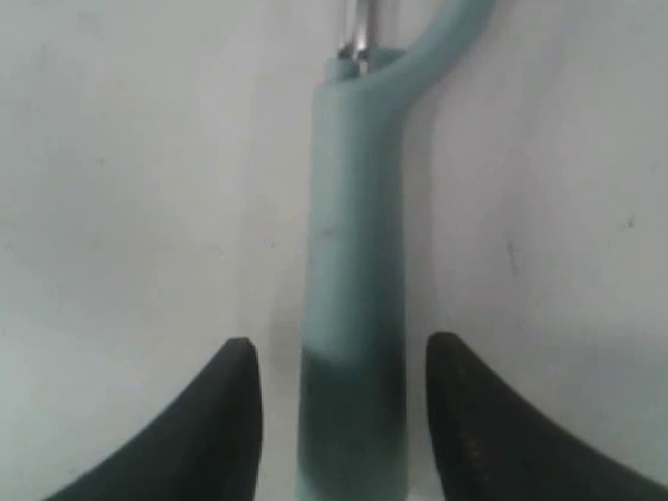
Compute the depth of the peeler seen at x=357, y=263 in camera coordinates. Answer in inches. That's 4.3 in.
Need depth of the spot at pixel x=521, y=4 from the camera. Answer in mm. Roughly 113 mm from the viewpoint.
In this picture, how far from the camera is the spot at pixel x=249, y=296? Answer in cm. About 12.8 cm from the camera.
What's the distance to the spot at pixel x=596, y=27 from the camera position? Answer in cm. 11.5 cm or so.
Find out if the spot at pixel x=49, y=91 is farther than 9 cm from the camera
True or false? True
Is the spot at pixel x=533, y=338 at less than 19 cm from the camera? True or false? True
